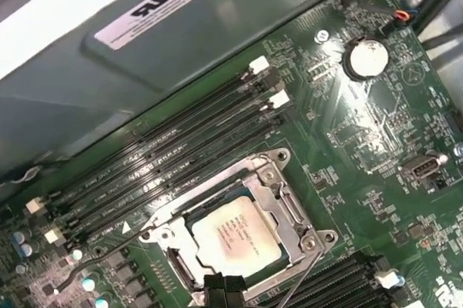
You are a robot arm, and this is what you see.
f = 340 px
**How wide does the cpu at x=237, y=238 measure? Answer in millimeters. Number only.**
45

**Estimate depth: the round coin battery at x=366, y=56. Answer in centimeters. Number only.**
18.4

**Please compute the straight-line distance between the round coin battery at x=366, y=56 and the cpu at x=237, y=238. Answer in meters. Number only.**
0.125

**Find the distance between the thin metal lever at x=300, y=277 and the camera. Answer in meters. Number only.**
0.205

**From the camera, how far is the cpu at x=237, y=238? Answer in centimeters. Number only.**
19.7

